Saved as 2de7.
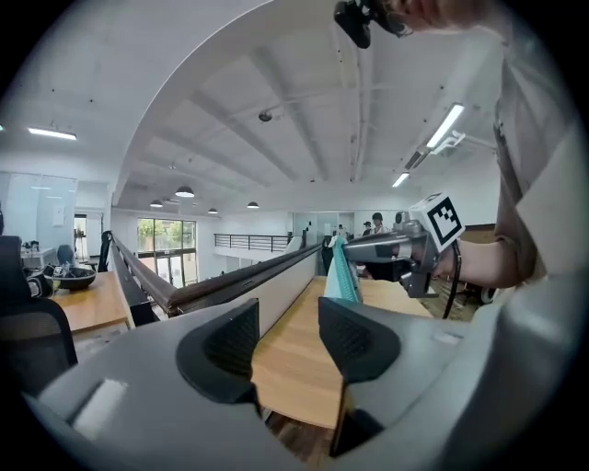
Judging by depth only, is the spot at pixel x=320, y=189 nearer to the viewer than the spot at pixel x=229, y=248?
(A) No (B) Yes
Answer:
B
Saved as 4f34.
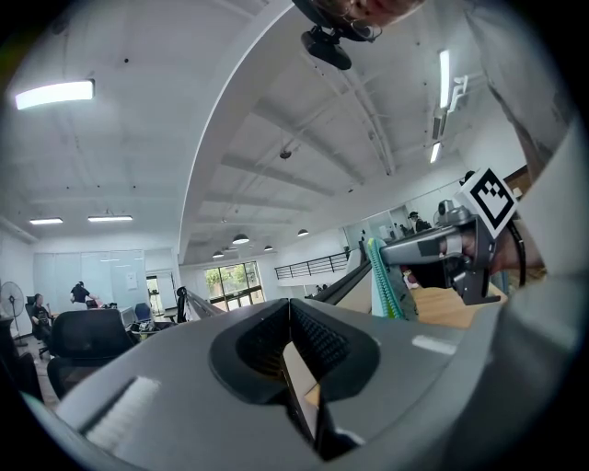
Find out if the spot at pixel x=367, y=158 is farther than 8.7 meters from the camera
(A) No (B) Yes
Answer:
A
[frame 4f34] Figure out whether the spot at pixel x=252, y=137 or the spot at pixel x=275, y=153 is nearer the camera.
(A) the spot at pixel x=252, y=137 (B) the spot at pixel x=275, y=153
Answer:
A
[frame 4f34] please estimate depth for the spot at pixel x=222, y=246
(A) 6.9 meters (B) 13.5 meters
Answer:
A
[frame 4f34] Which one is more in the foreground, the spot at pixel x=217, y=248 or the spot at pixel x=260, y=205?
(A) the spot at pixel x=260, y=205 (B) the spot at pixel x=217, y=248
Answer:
A
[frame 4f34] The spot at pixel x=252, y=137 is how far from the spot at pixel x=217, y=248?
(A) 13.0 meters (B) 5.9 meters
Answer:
B
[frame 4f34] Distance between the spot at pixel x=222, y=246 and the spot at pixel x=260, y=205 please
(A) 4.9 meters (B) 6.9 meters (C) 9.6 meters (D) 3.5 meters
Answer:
D
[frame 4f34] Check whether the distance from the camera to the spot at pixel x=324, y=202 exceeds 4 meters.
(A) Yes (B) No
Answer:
A
